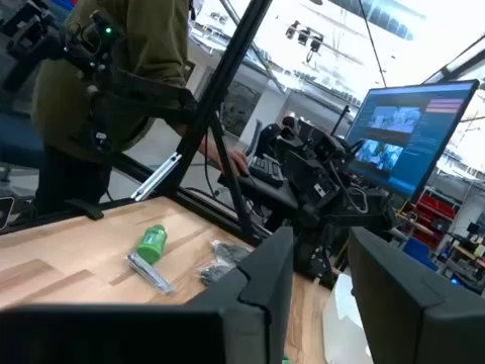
How far forward until the jaws are level with the small green bottle in meters? Tell me briefly.
=> About 0.330 m.
Is the small green bottle right of the gripper or left of it? Answer in a sentence.
=> For the small green bottle, it's left.
In the end effector frame, what up/down move lines me up with the small green bottle in meters? Tell me briefly.
=> Roughly 0.204 m down.
